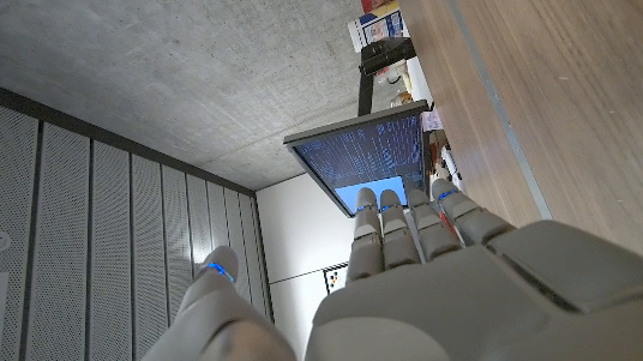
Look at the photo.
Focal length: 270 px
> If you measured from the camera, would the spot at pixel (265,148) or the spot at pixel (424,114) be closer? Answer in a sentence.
Of the spot at pixel (265,148) and the spot at pixel (424,114), the one in front from the camera's view is the spot at pixel (424,114).
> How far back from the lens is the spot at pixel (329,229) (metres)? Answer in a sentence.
Looking through the camera, the spot at pixel (329,229) is about 2.25 metres away.
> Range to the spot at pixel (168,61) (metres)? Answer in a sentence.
Measured from the camera, the spot at pixel (168,61) is 1.21 metres away.
